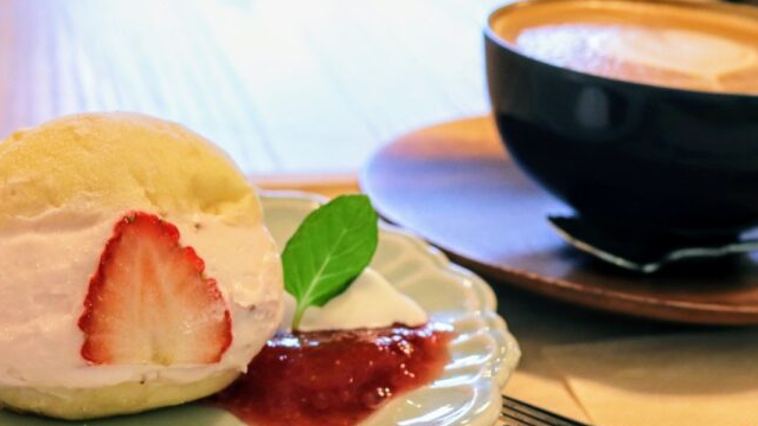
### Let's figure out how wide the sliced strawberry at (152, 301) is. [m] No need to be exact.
Just about 0.03 m.

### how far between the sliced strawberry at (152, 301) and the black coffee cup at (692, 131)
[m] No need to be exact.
Looks like 0.16 m.

